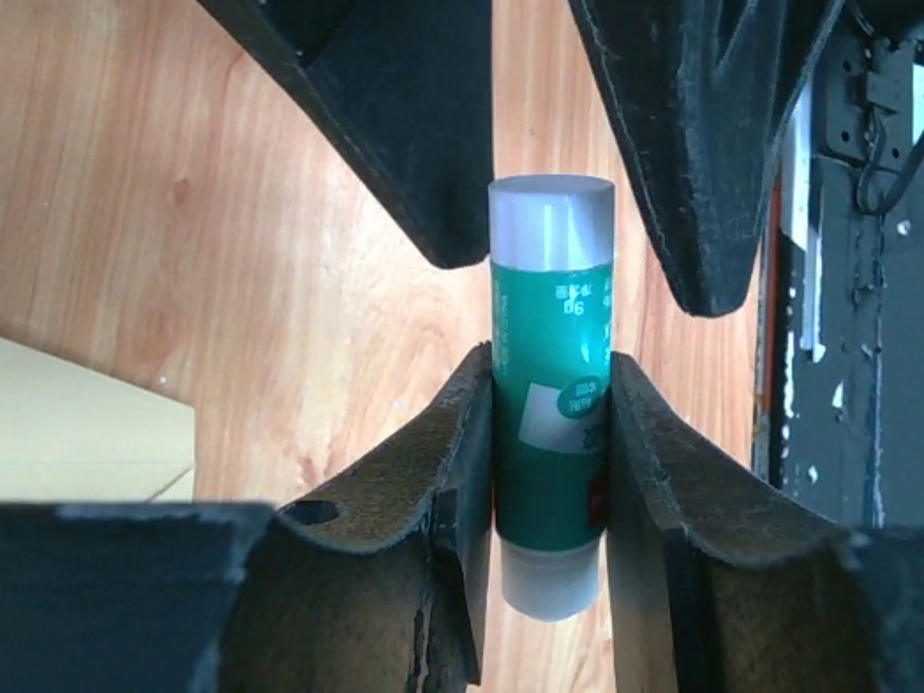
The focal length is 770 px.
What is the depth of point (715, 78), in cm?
8.6
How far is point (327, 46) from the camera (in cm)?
10.4
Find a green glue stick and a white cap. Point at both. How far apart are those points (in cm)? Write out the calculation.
Green glue stick: pixel (549, 208), depth ~ 10.8 cm
White cap: pixel (549, 579), depth ~ 12.6 cm
Offset in the image plane ~ 6.0 cm
Depth offset = 12.6 - 10.8 = 1.8 cm
Total distance = sqrt(offset in the image plane**2 + depth offset**2) = sqrt(6.0**2 + 1.8**2) = 6.3 cm
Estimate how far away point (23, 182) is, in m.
0.238
